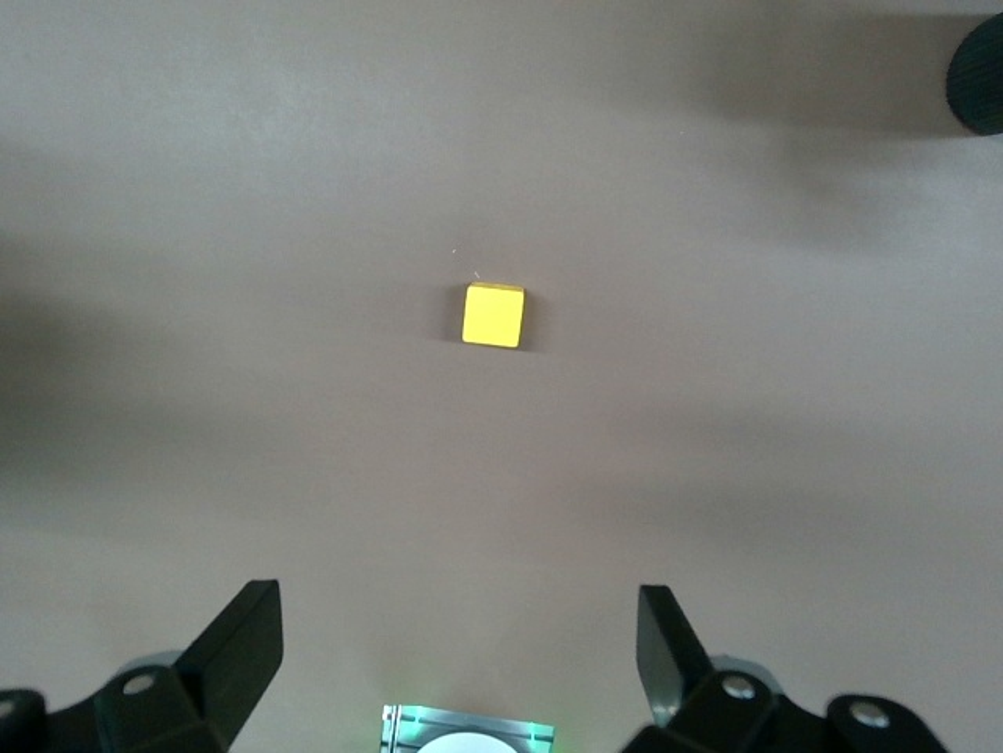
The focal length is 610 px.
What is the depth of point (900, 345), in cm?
57.3
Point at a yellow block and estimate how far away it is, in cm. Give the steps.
Pixel: (492, 314)
Endpoints: (490, 344), (496, 284)
Apparent size = √((496 - 490)² + (344 - 284)²) = 60 px
Physical size ≈ 5.2 cm
Depth = focal length × physical size / apparent size = 610 × 5.2 / 60 = 52.9 cm
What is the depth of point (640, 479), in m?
0.614
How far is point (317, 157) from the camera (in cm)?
54.9
